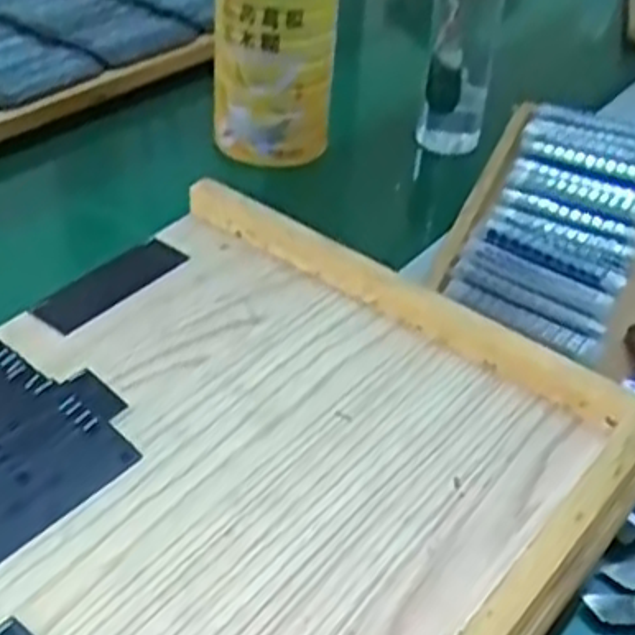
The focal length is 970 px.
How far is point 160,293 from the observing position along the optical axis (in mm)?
536

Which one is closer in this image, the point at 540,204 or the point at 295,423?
the point at 295,423

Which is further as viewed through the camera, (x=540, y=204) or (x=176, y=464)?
(x=540, y=204)

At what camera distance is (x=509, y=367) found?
49.7 cm

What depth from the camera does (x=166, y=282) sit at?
1.785 ft

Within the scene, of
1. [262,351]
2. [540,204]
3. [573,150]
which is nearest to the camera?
[262,351]

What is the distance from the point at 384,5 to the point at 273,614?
42.30 inches

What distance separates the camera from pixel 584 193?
2.550 feet

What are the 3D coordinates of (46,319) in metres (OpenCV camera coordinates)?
(-0.141, 0.002, 0.509)

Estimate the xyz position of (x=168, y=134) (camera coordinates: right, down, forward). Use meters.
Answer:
(-0.143, -0.175, 0.946)

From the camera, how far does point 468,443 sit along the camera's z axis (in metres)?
0.447

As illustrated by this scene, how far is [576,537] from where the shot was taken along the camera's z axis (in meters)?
0.406

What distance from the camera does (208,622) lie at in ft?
1.208

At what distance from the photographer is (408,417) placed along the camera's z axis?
18.21 inches

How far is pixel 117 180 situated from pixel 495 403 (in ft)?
1.650

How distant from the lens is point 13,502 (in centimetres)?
40.2

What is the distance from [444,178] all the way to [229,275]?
0.396 meters

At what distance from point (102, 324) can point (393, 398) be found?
0.522 feet

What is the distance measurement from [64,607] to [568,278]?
0.439m

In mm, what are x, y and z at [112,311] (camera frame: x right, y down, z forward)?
(-110, -3, 524)

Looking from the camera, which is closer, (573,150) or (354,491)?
(354,491)

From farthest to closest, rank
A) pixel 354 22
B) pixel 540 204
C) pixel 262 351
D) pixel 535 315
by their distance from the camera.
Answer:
pixel 354 22
pixel 540 204
pixel 535 315
pixel 262 351

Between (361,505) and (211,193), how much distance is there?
240 mm
